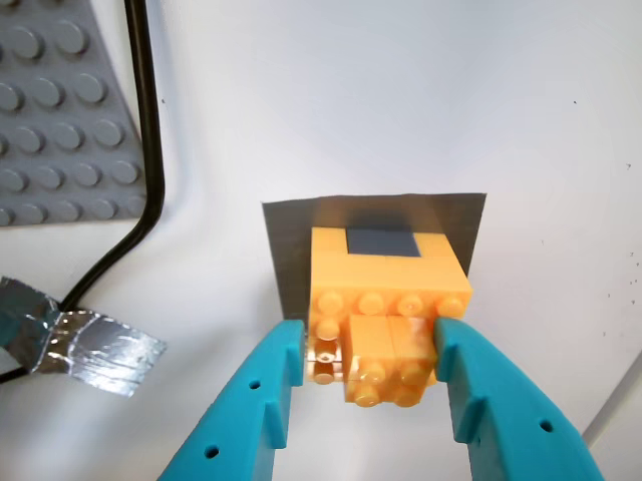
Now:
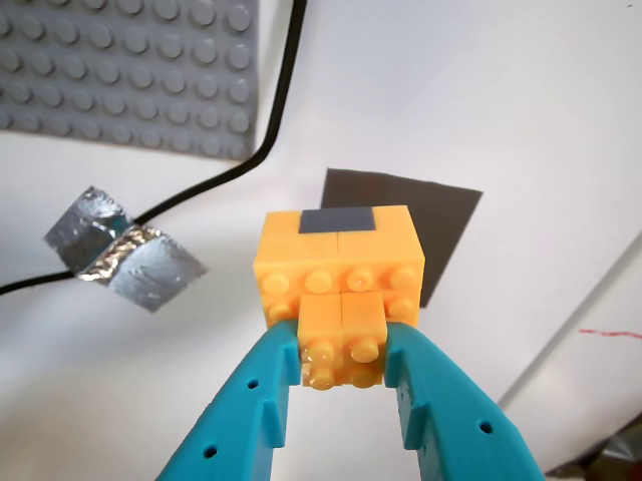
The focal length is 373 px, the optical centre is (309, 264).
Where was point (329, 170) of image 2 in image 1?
[265, 205]
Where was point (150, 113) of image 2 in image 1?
[18, 184]
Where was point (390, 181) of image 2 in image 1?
[351, 203]
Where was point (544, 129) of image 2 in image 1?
[558, 85]
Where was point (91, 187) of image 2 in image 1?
[4, 278]
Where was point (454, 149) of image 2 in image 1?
[428, 143]
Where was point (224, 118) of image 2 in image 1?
[106, 171]
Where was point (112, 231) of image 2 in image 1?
[44, 321]
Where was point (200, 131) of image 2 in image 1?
[84, 193]
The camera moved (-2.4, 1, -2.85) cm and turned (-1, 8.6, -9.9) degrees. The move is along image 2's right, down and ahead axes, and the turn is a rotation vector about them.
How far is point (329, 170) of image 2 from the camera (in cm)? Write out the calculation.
In image 1: (265, 205)
Lens distortion: small
Corrected for the turn = (265, 205) rotated by (1, -8.6, 9.9) degrees = (219, 185)
Shift in x = 219 − 329 = -110 px
Pixels from centre = 219 − 309 = -90 px
Depth = (focal length × move right − pixels from centre × move ahead) / shift = (373 × (-2.4) − (-90) × (-2.85)) / (-110) = (-895.2 − 256.5) / (-110) = -1151.7 / (-110) = 10.5 cm
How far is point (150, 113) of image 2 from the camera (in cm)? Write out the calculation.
In image 1: (18, 184)
Lens distortion: small
Corrected for the turn = (18, 184) rotated by (1, -8.6, 9.9) degrees = (-64, 104)
Shift in x = -64 − 150 = -214 px
Pixels from centre = -64 − 309 = -373 px
Depth = (focal length × move right − pixels from centre × move ahead) / shift = (373 × (-2.4) − (-373) × (-2.85)) / (-214) = (-895.2 − 1063.05) / (-214) = -1958.25 / (-214) = 9.2 cm
